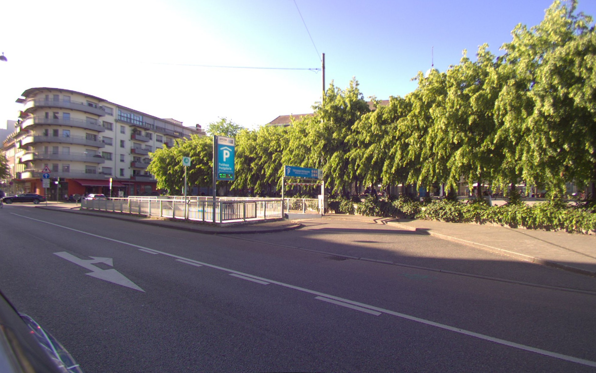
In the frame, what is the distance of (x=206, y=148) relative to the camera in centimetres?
3251

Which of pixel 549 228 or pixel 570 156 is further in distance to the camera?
pixel 549 228

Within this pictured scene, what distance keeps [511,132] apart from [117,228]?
17.1 m

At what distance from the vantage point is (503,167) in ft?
39.4

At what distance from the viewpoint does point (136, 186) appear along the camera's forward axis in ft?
216

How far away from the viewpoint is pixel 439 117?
43.5ft

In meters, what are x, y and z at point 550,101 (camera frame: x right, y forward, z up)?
(8.13, 9.79, 2.57)

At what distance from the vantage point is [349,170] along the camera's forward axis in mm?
18872

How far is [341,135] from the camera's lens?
63.8ft

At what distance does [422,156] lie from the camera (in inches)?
573

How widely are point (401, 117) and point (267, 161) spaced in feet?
44.9

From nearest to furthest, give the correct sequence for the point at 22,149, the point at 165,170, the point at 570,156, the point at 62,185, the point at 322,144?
the point at 570,156, the point at 322,144, the point at 165,170, the point at 62,185, the point at 22,149

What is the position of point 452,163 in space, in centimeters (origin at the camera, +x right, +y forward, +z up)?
(699, 1364, 93)

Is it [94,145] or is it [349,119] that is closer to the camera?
[349,119]

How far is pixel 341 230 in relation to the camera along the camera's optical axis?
506 inches

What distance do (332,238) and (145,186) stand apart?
6749 centimetres

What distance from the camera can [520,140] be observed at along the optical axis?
39.5 feet

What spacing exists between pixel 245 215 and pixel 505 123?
11.4 m

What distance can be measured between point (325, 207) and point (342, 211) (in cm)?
121

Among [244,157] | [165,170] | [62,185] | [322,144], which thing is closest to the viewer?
[322,144]

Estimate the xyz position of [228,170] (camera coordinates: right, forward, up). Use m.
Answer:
(-3.06, 14.69, 0.69)

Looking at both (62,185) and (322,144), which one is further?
(62,185)

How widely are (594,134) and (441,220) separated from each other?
646cm
